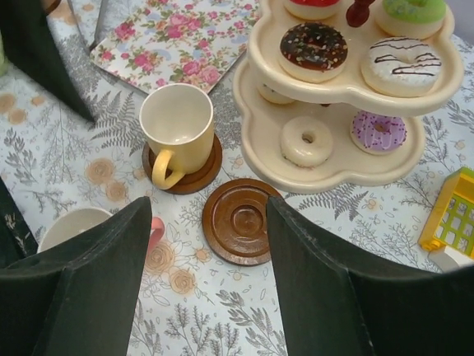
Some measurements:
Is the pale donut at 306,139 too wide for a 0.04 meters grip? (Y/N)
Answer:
Y.
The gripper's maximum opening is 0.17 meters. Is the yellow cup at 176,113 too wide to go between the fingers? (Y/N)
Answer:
N.
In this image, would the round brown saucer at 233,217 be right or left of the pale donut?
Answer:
Left.
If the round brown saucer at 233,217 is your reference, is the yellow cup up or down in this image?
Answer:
Up.
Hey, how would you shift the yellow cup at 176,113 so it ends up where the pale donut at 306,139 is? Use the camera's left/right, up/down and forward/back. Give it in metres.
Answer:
0.173 meters to the right, then 0.029 meters down, then 0.049 meters forward.
